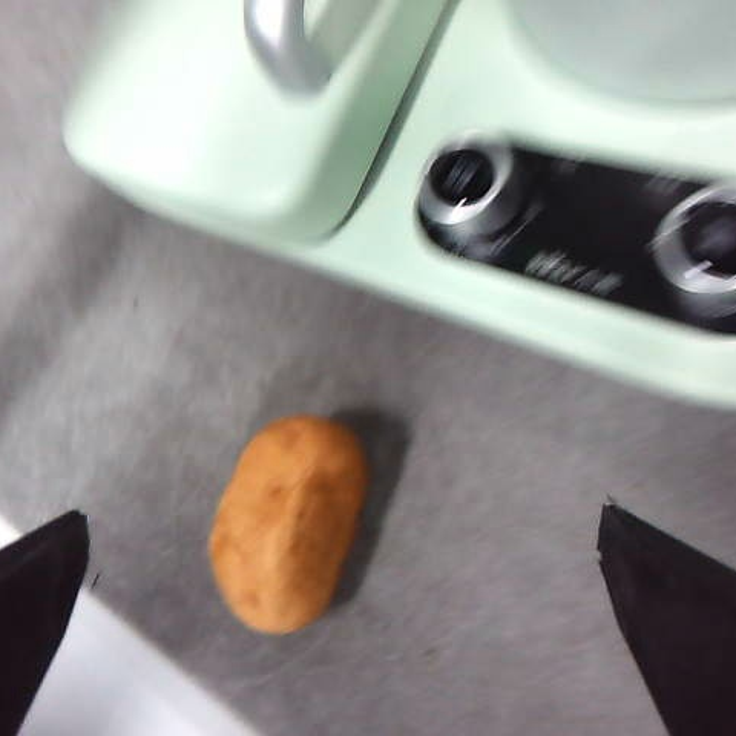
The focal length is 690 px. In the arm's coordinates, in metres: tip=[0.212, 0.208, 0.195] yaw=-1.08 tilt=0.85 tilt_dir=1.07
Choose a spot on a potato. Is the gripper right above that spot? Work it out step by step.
Potato: pixel (290, 505)
Going straight down, the gripper lands at: (579, 565)
Error right in the image: about -0.096 m
Error up in the image: about 0.022 m
Image right, in the arm's axes = (cos(yaw), sin(yaw)) = (cos(-1.08), sin(-1.08)) = (0.471, -0.882)
Image up, in the arm's axes = (-sin(yaw), cos(yaw)) = (0.882, 0.471)
Move = error right * image right + error up * image up = -0.096 * (0.471, -0.882) + 0.022 * (0.882, 0.471) = (-0.026, 0.095) m
Goal = tip + move = (0.212, 0.208) + (-0.026, 0.095) = (0.186, 0.303) m
Length of the move = sqrt((-0.026)^2 + 0.095^2) = 0.098 m
Lined up (within 0.02 m)? 0.098 >= 0.02, so no
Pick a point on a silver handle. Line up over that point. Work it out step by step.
Silver handle: pixel (293, 62)
Going straight down, the gripper lands at: (579, 565)
Error right in the image: about -0.058 m
Error up in the image: about 0.172 m
Image right, in the arm's axes = (cos(yaw), sin(yaw)) = (cos(-1.08), sin(-1.08)) = (0.471, -0.882)
Image up, in the arm's axes = (-sin(yaw), cos(yaw)) = (0.882, 0.471)
Move = error right * image right + error up * image up = -0.058 * (0.471, -0.882) + 0.172 * (0.882, 0.471) = (0.124, 0.132) m
Goal = tip + move = (0.212, 0.208) + (0.124, 0.132) = (0.336, 0.340) m
Length of the move = sqrt(0.124^2 + 0.132^2) = 0.181 m
Lined up before moving (within 0.02 m)? 0.181 >= 0.02, so no
